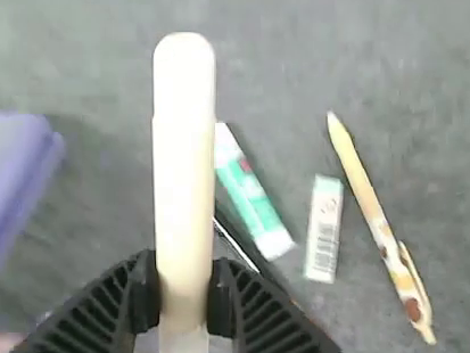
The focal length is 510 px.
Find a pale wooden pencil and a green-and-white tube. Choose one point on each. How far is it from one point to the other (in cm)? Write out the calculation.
Pale wooden pencil: pixel (374, 227), depth ~ 30.6 cm
Green-and-white tube: pixel (249, 199), depth ~ 29.3 cm
Difference in the image plane ~ 7.7 cm
Depth difference = 30.6 - 29.3 = 1.3 cm
Total distance = sqrt(difference in the image plane**2 + depth difference**2) = sqrt(7.7**2 + 1.3**2) = 7.8 cm
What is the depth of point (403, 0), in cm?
33.6
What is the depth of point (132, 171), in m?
0.311
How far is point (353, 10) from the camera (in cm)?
33.3
